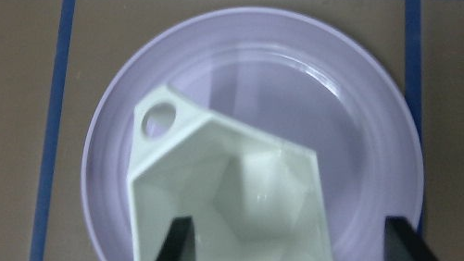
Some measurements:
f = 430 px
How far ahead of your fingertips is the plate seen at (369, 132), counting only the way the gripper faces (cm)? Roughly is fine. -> Around 10 cm to go.
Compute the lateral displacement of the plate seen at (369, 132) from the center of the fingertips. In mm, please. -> It comes to 53 mm to the right.
